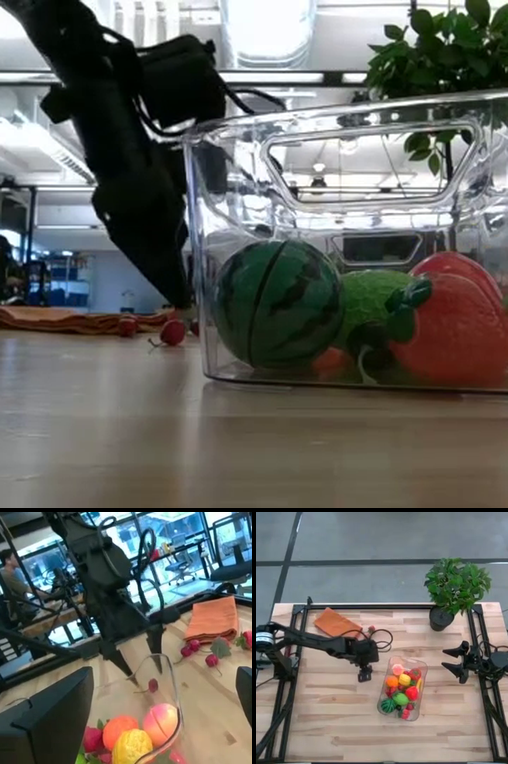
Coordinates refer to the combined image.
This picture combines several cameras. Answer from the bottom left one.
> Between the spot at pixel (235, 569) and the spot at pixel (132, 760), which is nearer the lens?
Pretty sure it's the spot at pixel (132, 760).
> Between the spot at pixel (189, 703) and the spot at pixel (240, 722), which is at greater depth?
The spot at pixel (189, 703) is the more distant one.
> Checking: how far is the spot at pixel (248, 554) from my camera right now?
Looks like 116.4 inches.
